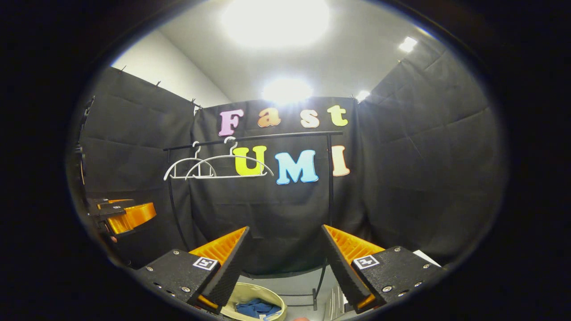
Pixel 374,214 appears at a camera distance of 34.8 inches.
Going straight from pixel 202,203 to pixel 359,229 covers 56.8 inches.
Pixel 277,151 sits 48.4 inches from the camera.
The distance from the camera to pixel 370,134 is 40.6 inches.
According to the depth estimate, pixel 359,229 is 39.9 inches from the camera.
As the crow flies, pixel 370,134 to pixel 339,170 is 17.3 inches.
